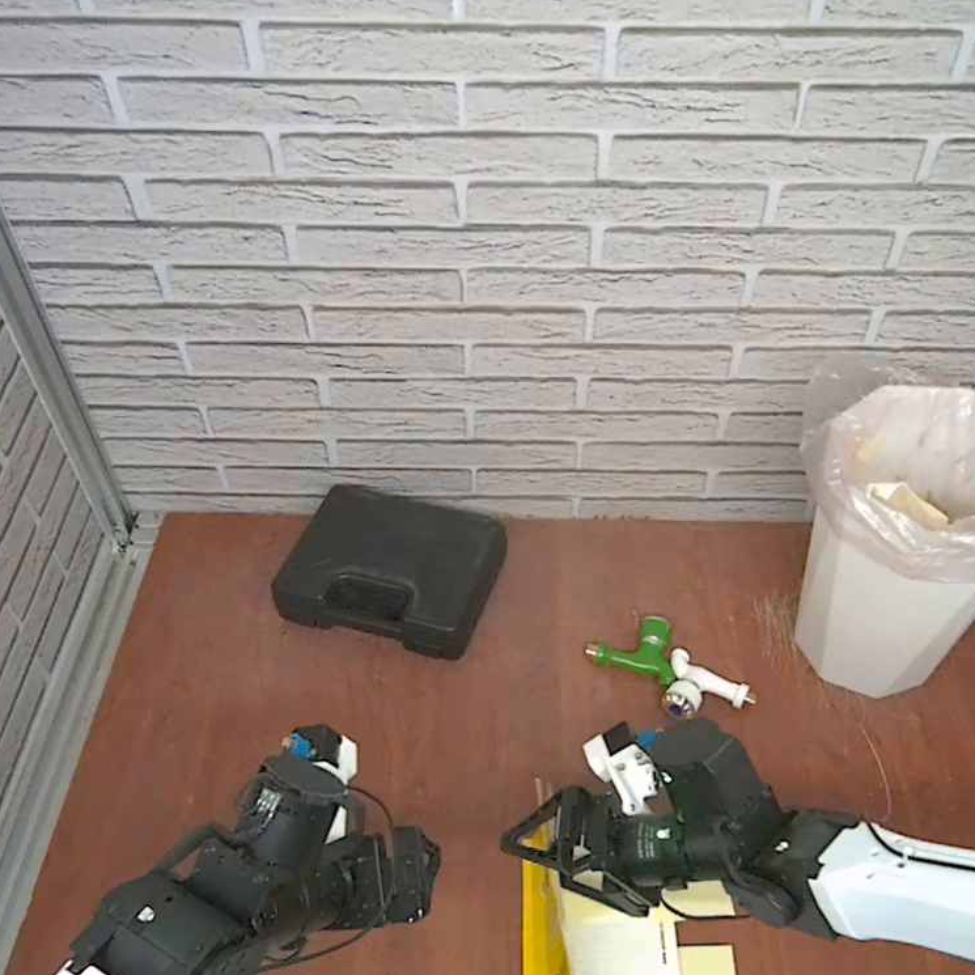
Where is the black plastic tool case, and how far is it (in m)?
(403, 568), 1.095 m
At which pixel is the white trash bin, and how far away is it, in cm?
(919, 513), 83.2 cm
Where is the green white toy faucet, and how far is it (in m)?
(686, 682), 1.042 m
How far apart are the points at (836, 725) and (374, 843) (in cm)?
58.5
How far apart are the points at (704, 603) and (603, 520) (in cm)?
19.4
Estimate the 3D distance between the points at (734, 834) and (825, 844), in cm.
6.3
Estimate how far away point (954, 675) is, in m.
1.091
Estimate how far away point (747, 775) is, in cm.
68.4
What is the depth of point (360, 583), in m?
1.089
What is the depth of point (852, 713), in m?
1.050
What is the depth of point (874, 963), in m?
0.878
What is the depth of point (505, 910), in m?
0.900
